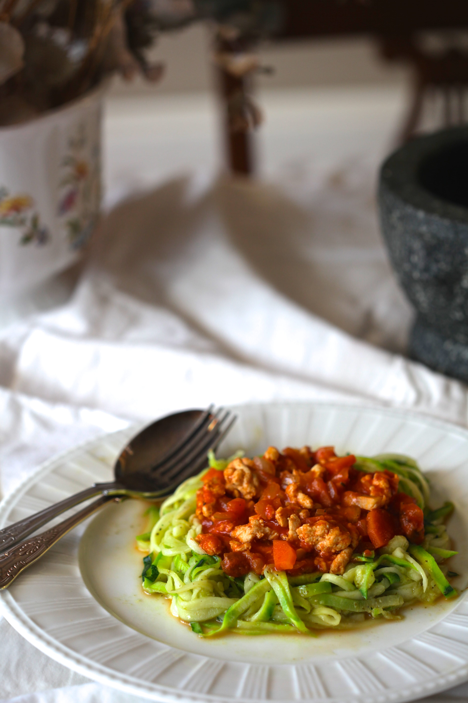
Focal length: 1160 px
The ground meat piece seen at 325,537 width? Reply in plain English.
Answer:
Side to side, the width of the ground meat piece seen at 325,537 is about 1.8 cm.
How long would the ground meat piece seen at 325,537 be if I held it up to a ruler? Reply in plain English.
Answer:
Measured end to end, the ground meat piece seen at 325,537 is approximately 2.8 cm.
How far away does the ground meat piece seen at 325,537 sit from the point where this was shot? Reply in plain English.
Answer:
The camera's distance to the ground meat piece seen at 325,537 comes out to 59.8 cm.
